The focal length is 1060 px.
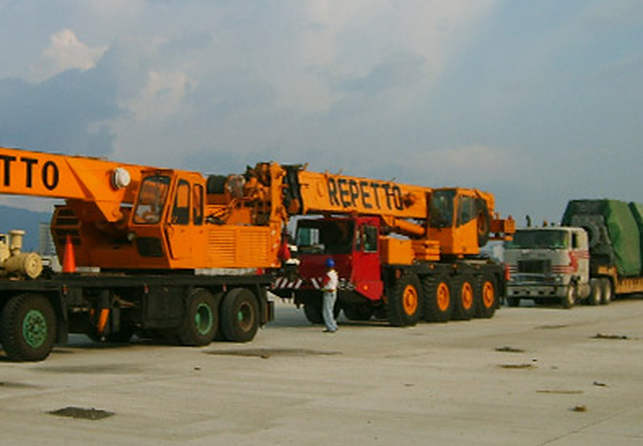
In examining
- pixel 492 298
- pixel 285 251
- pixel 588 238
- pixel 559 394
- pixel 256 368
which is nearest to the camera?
pixel 559 394

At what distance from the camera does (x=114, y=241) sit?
63.3 feet

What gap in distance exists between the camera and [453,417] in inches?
449

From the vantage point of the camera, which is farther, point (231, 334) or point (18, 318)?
point (231, 334)

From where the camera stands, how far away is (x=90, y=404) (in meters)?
12.0

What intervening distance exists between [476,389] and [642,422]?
2.87m

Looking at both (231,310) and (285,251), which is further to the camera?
(285,251)

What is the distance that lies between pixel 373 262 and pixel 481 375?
388 inches

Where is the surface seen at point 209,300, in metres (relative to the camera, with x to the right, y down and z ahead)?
(-2.11, 1.45, 19.76)

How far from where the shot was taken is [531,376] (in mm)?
15302

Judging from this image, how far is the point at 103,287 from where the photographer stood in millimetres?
17723

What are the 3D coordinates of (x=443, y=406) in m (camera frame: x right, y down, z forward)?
(1.42, 2.13, 12.24)

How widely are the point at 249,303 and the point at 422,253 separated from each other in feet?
27.1

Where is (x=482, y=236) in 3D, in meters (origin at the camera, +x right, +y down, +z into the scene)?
(4.61, 0.40, 30.34)

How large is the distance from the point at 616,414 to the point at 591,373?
413 cm

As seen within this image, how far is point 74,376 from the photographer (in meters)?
14.7

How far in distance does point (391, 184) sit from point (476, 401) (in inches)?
587

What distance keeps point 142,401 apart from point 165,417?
48.1 inches

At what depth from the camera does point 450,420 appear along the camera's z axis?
1117cm

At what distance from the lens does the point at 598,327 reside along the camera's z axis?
26364 mm

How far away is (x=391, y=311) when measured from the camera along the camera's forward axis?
84.6ft

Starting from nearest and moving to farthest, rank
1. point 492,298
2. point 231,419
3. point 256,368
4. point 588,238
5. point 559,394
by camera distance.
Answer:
point 231,419 → point 559,394 → point 256,368 → point 492,298 → point 588,238

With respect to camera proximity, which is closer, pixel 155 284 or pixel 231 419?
pixel 231 419
